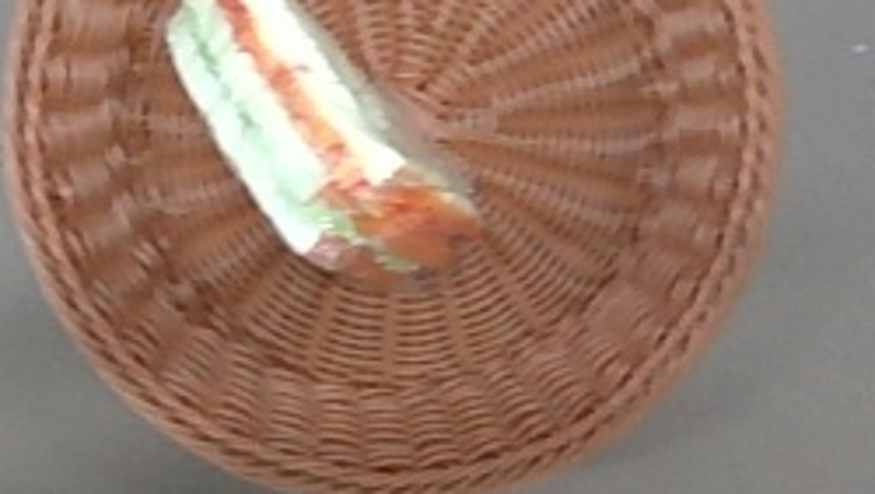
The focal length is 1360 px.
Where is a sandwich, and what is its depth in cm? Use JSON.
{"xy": [320, 110], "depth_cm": 46.3}
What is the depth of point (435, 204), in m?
0.49
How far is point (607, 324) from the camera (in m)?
0.55
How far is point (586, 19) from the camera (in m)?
0.54
